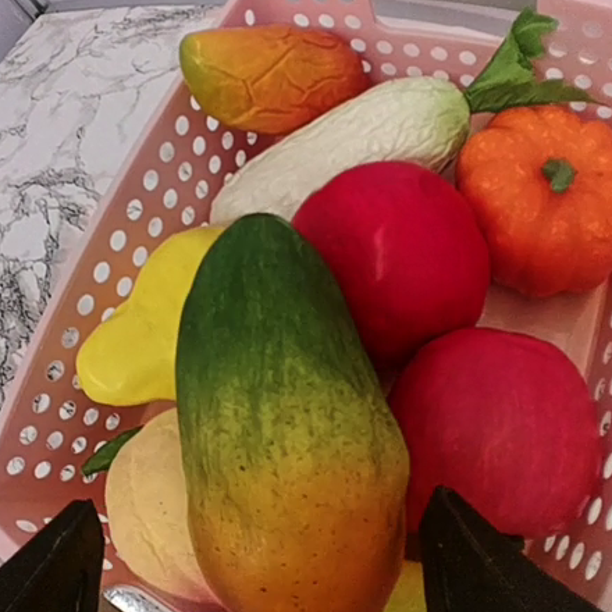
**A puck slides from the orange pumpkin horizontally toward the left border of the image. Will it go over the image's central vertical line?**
yes

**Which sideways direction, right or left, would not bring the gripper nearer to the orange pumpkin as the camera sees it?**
left

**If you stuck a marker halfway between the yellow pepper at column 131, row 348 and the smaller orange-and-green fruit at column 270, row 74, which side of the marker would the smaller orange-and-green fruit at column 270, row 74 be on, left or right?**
right

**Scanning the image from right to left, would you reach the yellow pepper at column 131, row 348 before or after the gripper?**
after

